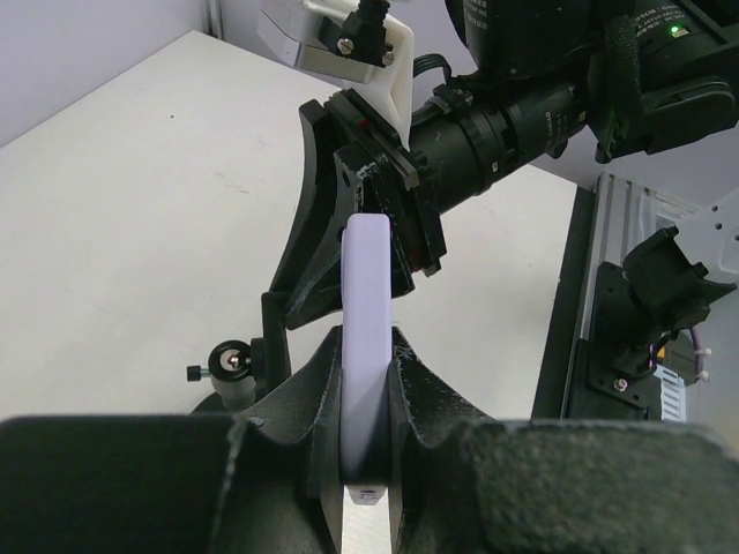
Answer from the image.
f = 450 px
| the point at column 181, row 233 farther than the point at column 427, row 248 by (centimetres) | 27.7 |
| depth of the point at column 204, row 204 (centimetres) | 55.6 |
| depth at the point at column 96, row 286 (centimetres) | 46.7 |
| distance from the point at column 539, row 139 to the point at column 103, row 62 (centimetres) | 67.0 |
